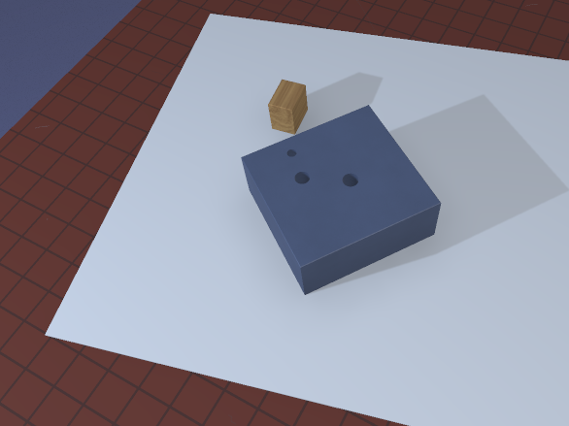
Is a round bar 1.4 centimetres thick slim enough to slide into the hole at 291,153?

No.

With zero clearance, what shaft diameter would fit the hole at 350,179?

1.2 centimetres.

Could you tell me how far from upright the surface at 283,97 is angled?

90 degrees.

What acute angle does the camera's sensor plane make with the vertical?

57 degrees.

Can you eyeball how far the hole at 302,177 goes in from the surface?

1.4 centimetres.

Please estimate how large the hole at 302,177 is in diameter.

1.1 centimetres.

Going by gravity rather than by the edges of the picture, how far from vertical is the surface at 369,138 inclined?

90 degrees.

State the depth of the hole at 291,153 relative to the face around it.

0.4 centimetres.

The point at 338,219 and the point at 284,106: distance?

12.5 centimetres.

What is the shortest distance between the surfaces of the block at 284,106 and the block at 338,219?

3.4 centimetres.

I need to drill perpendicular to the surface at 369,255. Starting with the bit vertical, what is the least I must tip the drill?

90 degrees.

